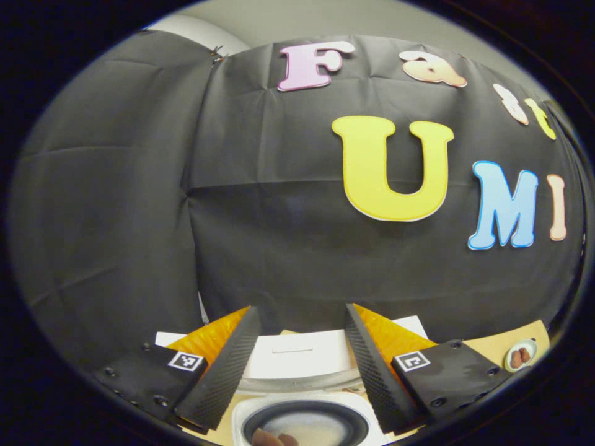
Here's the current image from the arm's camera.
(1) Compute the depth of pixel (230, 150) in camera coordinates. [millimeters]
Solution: 682 millimeters, roughly.
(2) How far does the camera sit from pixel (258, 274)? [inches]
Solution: Somewhere near 26.6 inches.
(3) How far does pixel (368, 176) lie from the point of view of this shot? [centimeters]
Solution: 53.9 centimeters or so.
